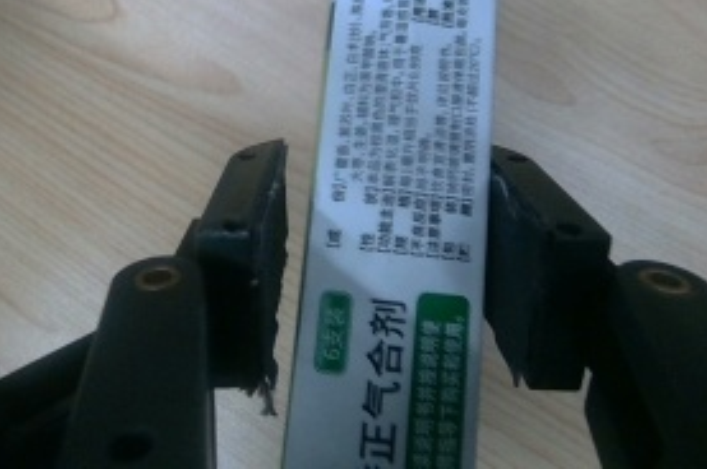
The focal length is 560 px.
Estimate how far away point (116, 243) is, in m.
0.175
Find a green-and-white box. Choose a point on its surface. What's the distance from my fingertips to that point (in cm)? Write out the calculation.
Where the fingertips would meet: at (364, 195), depth ~ 11.2 cm
Green-and-white box: at (391, 299), depth ~ 7.8 cm
Ahead = object depth - fingertip depth = 7.8 - 11.2 = -3.4 cm
Right of the fingertips ~ 0.1 cm
Down from the fingertips ~ 1.3 cm
Distance = sqrt(ahead**2 + right**2 + down**2) = sqrt((-3.4)**2 + 0.1**2 + 1.3**2) = 3.6 cm
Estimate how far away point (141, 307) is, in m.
0.065
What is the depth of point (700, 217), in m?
0.179
